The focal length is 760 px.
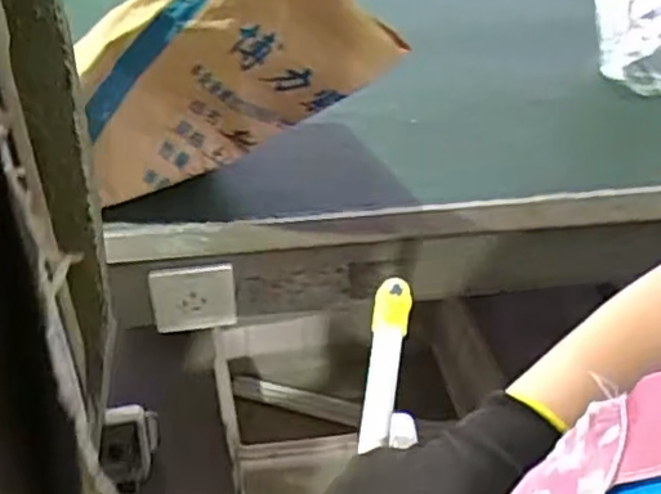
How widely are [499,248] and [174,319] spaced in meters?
0.370

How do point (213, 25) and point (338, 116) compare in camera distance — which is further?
point (338, 116)

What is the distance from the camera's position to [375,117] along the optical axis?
1.051 m

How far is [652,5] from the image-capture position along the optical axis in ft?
3.931

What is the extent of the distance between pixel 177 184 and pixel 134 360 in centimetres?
86.3

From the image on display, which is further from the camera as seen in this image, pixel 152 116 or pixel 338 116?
pixel 338 116

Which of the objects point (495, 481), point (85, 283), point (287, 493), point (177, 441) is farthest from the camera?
point (177, 441)

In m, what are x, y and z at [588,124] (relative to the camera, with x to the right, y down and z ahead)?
(0.375, -0.180, 1.131)

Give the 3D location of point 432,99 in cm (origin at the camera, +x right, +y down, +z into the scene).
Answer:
(14.4, -21.0, 108.5)

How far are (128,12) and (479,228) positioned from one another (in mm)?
453

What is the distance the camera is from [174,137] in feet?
2.786

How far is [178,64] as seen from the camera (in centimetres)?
79.1

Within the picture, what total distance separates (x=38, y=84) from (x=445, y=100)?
0.936 meters

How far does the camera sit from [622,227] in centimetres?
87.8

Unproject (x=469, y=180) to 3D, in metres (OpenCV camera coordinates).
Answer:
(0.207, -0.099, 1.148)

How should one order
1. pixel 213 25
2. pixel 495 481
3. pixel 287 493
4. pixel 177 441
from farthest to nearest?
pixel 177 441 → pixel 287 493 → pixel 213 25 → pixel 495 481

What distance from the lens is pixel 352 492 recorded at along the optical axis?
371 mm

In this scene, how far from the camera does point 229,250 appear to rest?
2.640 feet

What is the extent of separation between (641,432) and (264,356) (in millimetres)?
1572

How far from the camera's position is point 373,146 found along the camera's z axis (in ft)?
3.532

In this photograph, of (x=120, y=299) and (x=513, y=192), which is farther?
(x=513, y=192)

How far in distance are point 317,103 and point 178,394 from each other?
3.385 feet

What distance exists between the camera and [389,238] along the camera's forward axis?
2.741ft
